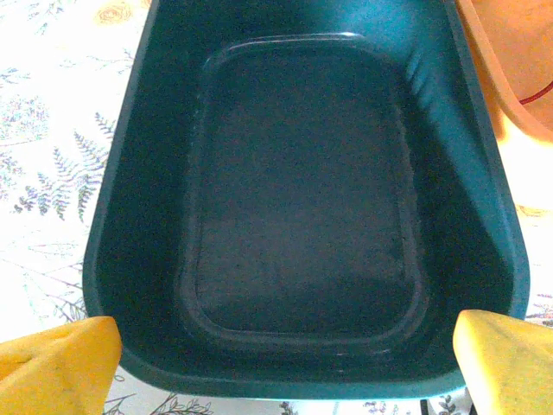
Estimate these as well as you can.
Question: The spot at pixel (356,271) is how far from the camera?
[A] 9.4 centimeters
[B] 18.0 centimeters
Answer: B

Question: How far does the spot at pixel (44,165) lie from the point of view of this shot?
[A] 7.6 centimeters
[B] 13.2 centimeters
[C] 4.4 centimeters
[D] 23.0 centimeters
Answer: D

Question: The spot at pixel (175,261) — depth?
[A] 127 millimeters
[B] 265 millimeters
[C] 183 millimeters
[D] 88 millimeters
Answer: C

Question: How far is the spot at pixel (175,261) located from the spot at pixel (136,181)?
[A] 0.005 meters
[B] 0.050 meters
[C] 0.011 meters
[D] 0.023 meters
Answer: B

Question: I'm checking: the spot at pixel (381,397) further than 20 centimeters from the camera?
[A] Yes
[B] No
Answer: B

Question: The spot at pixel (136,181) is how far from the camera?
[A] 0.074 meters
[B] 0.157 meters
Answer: B

